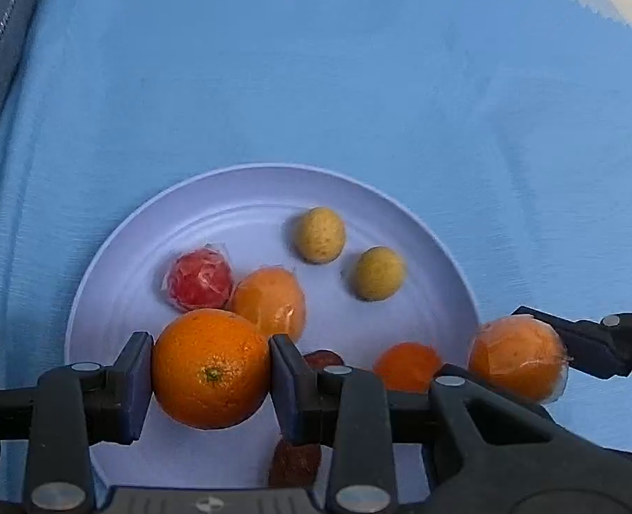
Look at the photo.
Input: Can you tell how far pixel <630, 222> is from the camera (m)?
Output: Around 0.349 meters
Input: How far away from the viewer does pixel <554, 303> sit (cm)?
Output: Around 30.3 centimeters
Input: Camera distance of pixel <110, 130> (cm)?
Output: Around 29.3 centimeters
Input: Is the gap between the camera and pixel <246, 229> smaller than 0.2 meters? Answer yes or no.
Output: No
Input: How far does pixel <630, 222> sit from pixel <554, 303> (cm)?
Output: Around 11.7 centimeters
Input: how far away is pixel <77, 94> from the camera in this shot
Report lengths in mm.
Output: Around 296 millimeters
